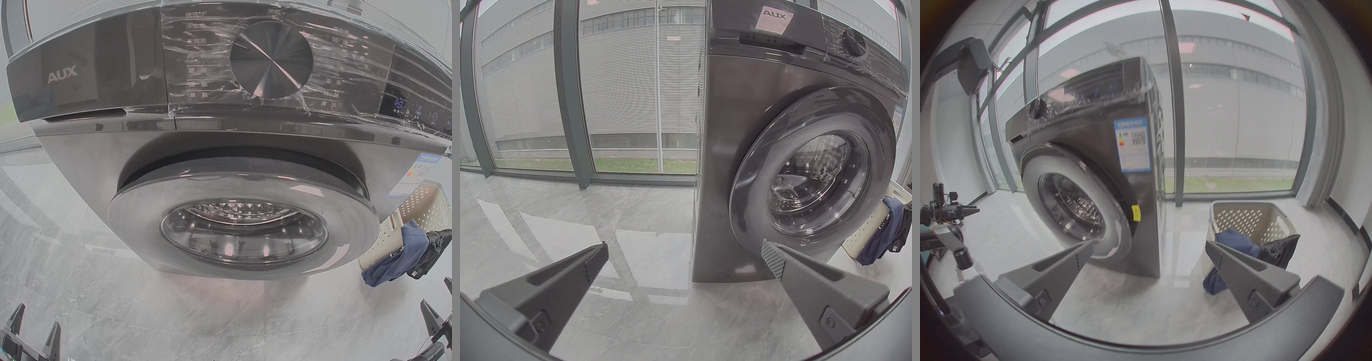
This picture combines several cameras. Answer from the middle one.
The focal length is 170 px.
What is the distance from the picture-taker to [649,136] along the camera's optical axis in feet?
3.49

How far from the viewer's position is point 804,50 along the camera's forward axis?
19.1 centimetres

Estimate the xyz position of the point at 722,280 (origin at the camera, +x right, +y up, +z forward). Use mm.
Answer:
(137, -380, 571)

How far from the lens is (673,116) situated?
3.255ft

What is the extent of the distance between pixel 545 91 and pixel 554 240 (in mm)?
1018

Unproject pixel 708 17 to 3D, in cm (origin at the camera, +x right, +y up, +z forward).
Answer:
(3.7, 25.4, 18.3)

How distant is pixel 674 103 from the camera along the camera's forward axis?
948 mm

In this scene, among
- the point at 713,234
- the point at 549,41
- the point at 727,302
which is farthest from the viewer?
the point at 549,41

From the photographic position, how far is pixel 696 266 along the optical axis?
0.52 meters

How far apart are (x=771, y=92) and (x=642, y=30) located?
0.94m

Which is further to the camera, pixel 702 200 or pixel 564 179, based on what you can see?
pixel 564 179

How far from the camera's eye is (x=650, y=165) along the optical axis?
3.861 ft

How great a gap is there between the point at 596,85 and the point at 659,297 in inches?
47.24

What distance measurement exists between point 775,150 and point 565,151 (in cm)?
138.8

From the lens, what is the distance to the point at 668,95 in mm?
923

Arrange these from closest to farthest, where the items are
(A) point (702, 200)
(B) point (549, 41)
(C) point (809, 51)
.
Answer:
(C) point (809, 51), (A) point (702, 200), (B) point (549, 41)

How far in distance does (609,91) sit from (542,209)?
905 millimetres

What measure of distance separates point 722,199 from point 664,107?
0.81 meters

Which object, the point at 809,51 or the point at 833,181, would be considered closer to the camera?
the point at 809,51

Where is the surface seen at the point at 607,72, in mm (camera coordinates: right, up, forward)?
(-496, 665, 838)

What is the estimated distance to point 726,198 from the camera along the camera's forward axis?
362mm

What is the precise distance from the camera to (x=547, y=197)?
0.98 meters
